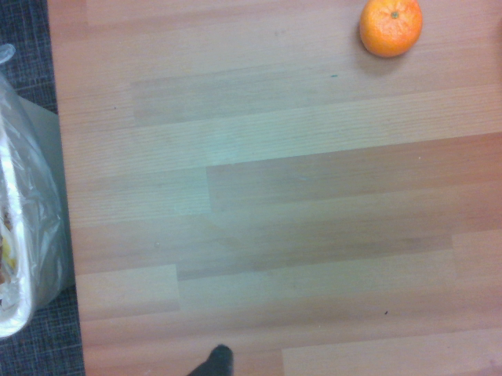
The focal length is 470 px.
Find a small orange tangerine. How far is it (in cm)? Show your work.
Position in the image: (391, 26)
Opposite edges: (358, 28), (421, 28)
Apparent size = 421 - 358 = 63 px
Actual size ≈ 5.6 cm
Distance from the camera = focal length · actual size / apparent size = 470 · 5.6 / 63 = 41.8 cm
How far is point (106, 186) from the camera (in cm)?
47.8
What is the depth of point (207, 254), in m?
0.472
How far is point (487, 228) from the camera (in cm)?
46.5
